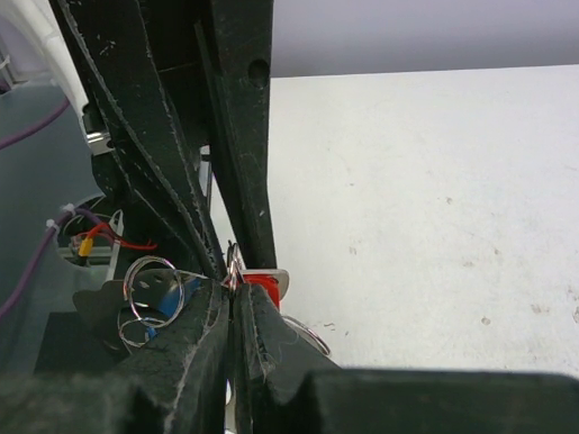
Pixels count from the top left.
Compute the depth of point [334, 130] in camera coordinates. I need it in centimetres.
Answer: 58.6 cm.
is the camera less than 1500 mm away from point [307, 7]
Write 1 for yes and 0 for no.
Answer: 1
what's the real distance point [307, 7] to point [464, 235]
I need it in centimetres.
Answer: 35.3 cm.
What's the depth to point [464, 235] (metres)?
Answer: 0.484 m.
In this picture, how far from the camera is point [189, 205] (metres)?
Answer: 0.163 m.
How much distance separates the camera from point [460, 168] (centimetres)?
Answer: 54.6 cm.
